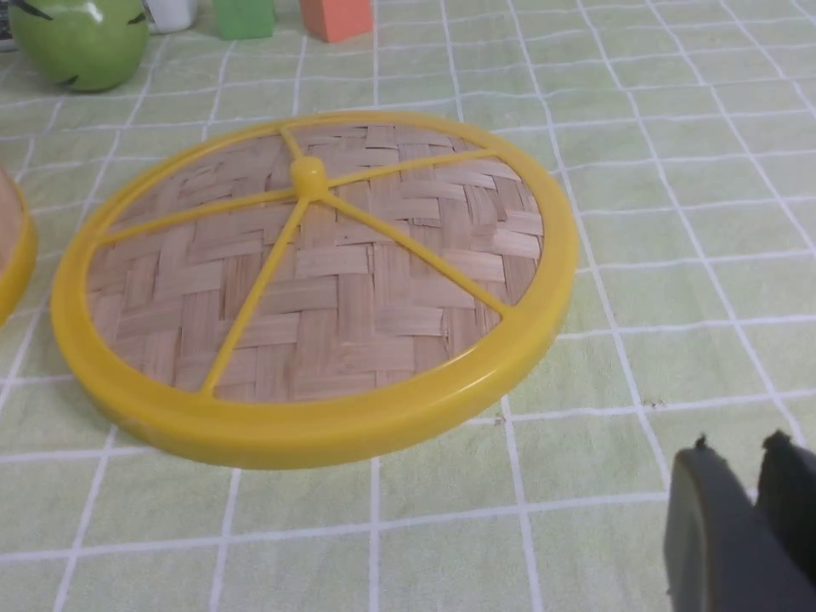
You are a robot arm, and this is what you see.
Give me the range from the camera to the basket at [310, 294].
296 mm

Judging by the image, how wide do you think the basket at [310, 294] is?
211 mm

